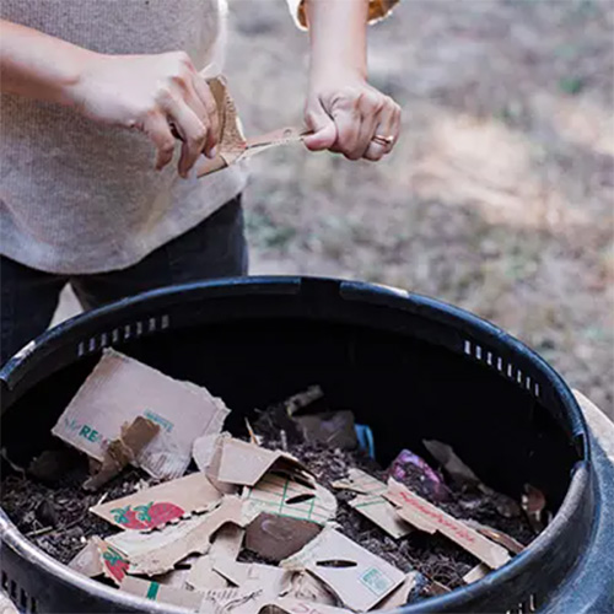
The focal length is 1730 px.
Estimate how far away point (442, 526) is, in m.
1.916
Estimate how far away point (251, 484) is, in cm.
189.8
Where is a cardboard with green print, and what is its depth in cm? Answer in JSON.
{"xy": [135, 400], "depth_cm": 206.0}
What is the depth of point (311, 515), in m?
1.896
